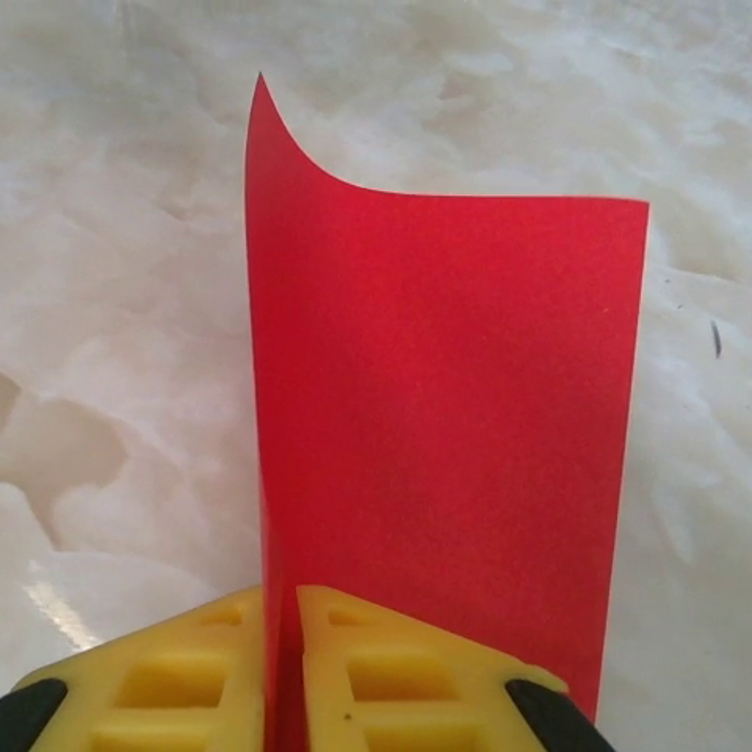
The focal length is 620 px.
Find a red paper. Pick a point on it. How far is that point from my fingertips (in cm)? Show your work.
Where the fingertips would meet: pixel (291, 615), depth ≈ 9.3 cm
Red paper: pixel (445, 337), depth ≈ 15.6 cm
Ahead = object depth - fingertip depth = 15.6 - 9.3 = 6.3 cm
Right of the fingertips ≈ 3.9 cm
Down from the fingertips ≈ -4.7 cm
Total distance = √(ahead² + right² + down²) = √(6.3² + 3.9² + (-4.7)²) = 8.8 cm
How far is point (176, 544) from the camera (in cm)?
12.7
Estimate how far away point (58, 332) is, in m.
0.149
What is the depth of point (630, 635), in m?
0.128
